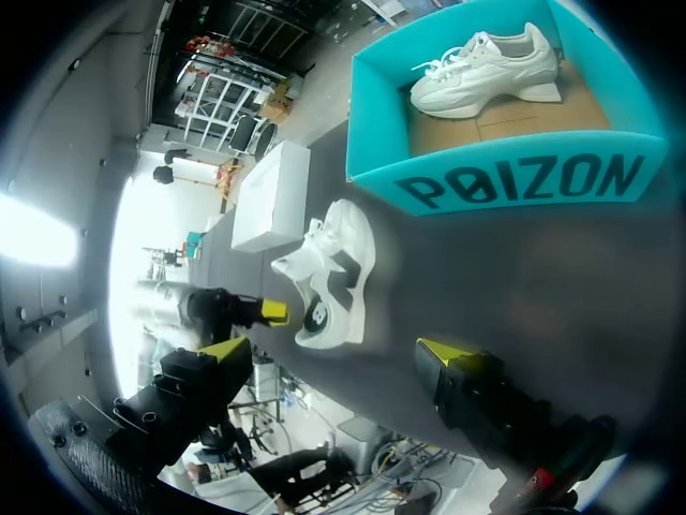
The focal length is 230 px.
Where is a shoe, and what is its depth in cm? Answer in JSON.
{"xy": [329, 268], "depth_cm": 38.4}
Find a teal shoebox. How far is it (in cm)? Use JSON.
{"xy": [430, 182], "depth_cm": 22.7}
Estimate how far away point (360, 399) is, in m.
0.40
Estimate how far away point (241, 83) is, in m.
2.29
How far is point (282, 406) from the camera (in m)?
2.05
